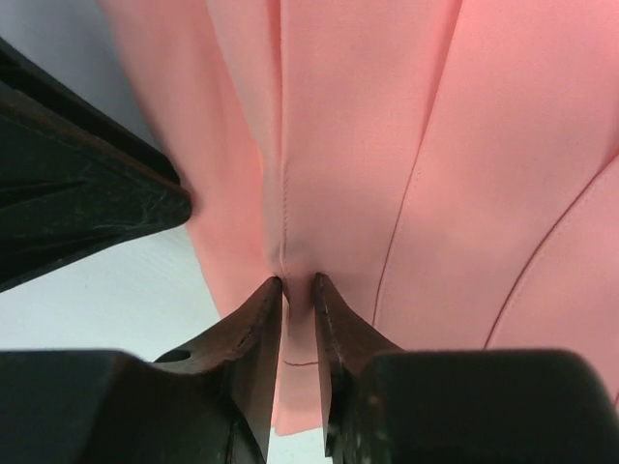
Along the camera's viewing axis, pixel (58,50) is 15.9 centimetres out.
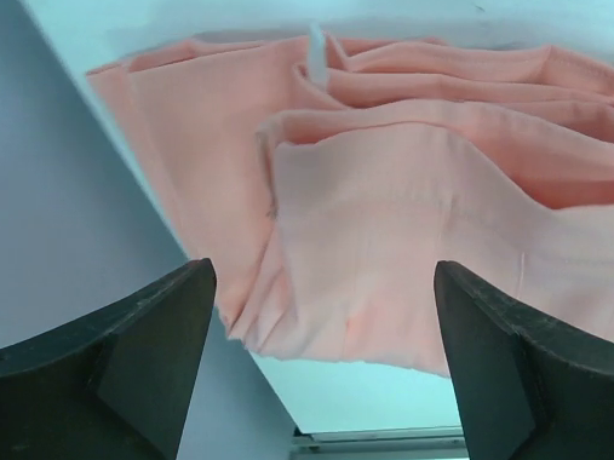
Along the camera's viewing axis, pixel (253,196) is 26.8 centimetres out.
